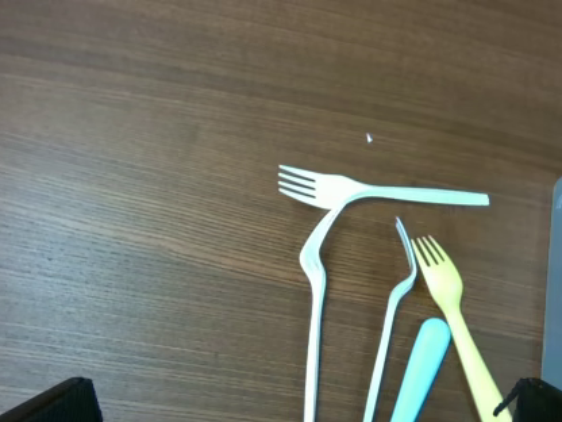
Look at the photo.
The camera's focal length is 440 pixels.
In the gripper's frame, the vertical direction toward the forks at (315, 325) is down.
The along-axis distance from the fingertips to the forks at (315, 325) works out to 17.2 cm.
